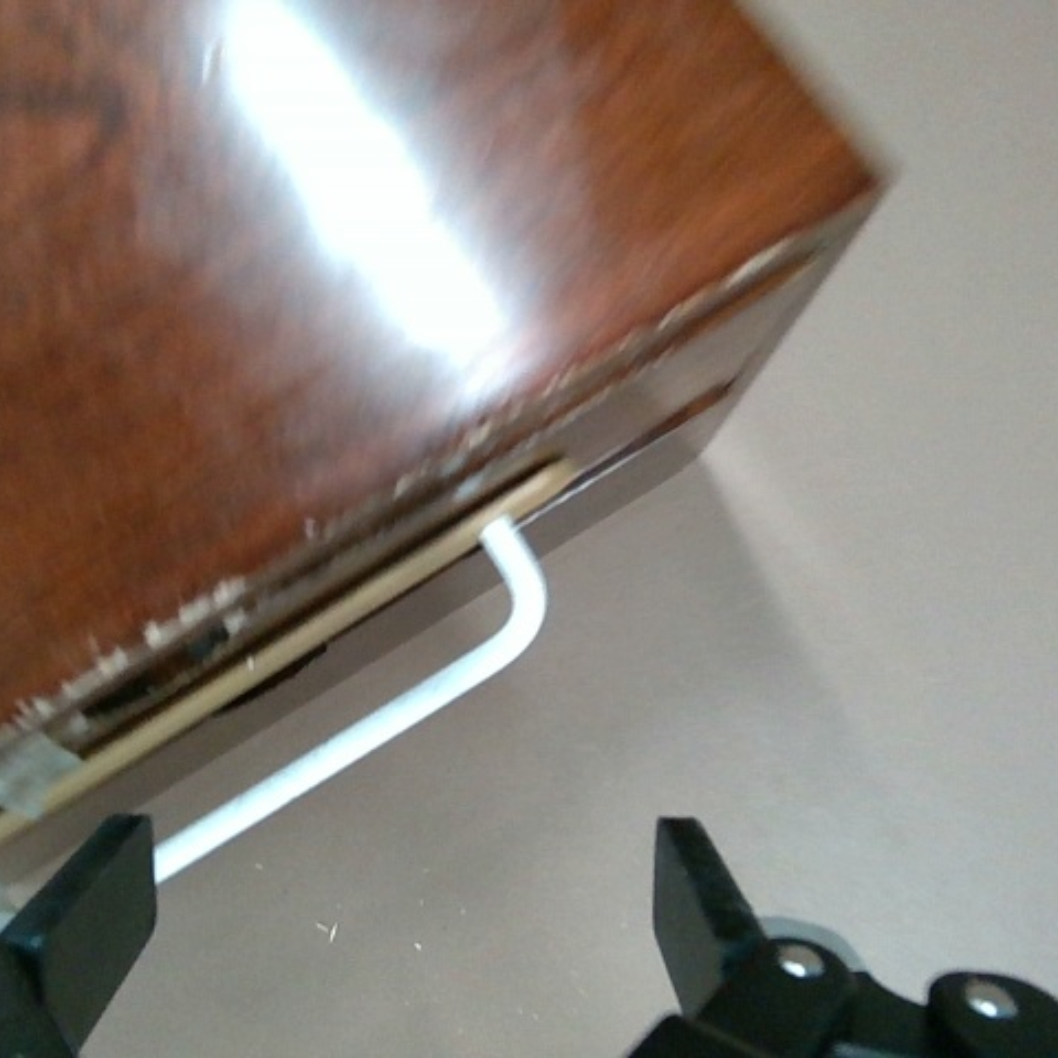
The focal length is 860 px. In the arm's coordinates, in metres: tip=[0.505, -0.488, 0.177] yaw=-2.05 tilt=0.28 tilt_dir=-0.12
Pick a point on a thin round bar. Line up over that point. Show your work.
Thin round bar: at (406, 717)
Spot straight below the gripper: (480, 767)
Error right in the picture ≈ -0.004 m
Error up in the picture ≈ 0.026 m
Picture right, in the arm's axes = (cos(yaw), sin(yaw)) = (cos(-2.05), sin(-2.05)) = (-0.461, -0.887)
Picture up, in the arm's axes = (-sin(yaw), cos(yaw)) = (0.887, -0.461)
Move = error right × picture right + error up × picture up = -0.004 × (-0.461, -0.887) + 0.026 × (0.887, -0.461) = (0.025, -0.008) m
Target = tip + move = (0.505, -0.488) + (0.025, -0.008) = (0.530, -0.496) m
Length of the move = √(0.025² + (-0.008)²) = 0.026 m
Lined up to begin with (within 0.02 m)? 0.026 ≥ 0.02, so no
